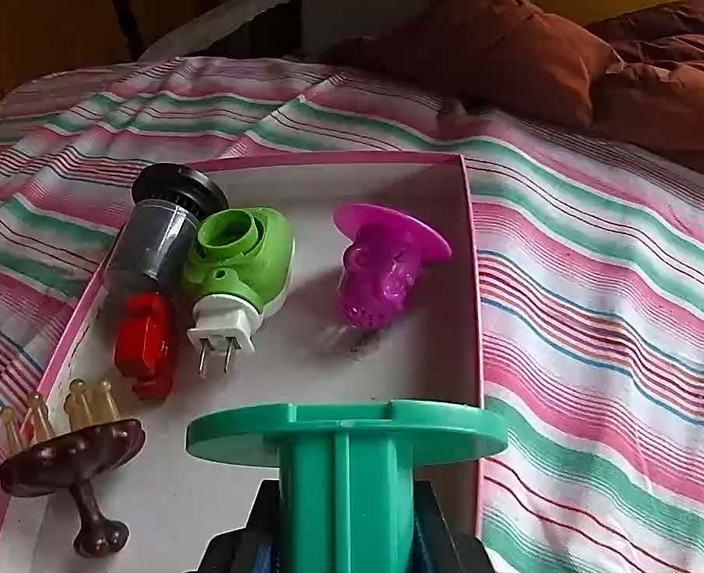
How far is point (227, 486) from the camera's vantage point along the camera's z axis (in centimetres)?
17.5

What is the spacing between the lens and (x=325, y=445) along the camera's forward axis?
0.302ft

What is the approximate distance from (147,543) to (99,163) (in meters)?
0.34

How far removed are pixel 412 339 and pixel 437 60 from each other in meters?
0.26

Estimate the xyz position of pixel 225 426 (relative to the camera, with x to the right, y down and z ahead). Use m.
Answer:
(-0.027, 0.029, 0.094)

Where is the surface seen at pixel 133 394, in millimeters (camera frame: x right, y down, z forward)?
(-105, 49, 208)

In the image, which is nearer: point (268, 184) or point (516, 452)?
point (516, 452)

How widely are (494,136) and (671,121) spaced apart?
5.74 inches

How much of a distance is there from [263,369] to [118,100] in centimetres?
42.5

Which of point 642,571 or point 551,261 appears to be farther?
point 551,261

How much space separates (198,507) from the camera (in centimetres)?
16.9

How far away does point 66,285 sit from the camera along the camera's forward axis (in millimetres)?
276

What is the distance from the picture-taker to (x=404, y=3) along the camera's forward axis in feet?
2.73

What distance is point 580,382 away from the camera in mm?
198

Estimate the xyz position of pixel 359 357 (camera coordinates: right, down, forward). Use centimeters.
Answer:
(0.3, 3.1, 21.1)

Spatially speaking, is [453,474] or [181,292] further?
[181,292]

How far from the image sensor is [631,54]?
0.38 metres

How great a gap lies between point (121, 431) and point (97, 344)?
90mm

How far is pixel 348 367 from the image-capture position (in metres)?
0.21

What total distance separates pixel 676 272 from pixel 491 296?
0.13m

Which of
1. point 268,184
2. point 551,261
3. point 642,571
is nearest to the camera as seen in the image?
point 642,571

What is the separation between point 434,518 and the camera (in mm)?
94

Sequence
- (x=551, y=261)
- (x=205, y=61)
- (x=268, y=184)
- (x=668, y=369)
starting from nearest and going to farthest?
(x=668, y=369) → (x=551, y=261) → (x=268, y=184) → (x=205, y=61)
